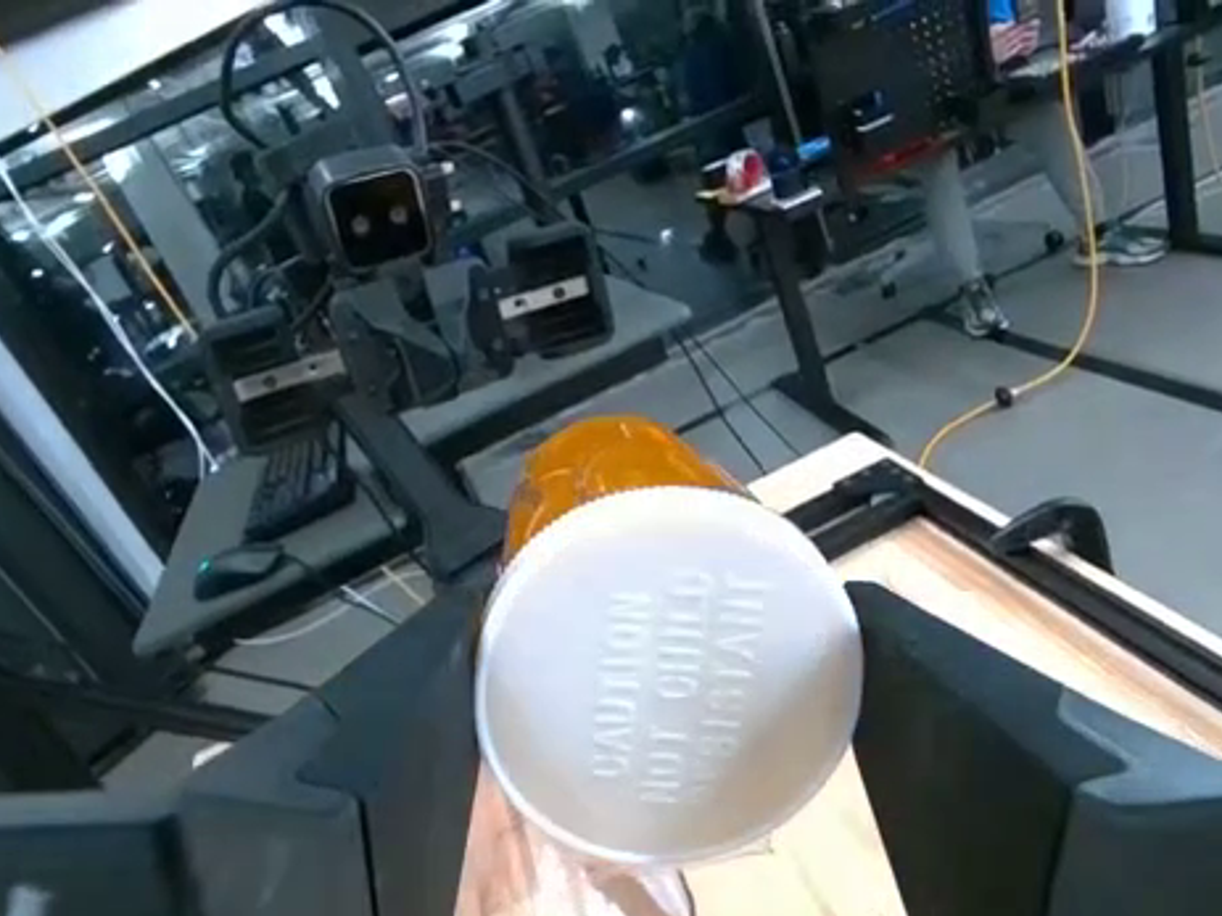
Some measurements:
the white cap distance from lens: 9.1cm.
required jaw opening for the white cap: 4.2cm.
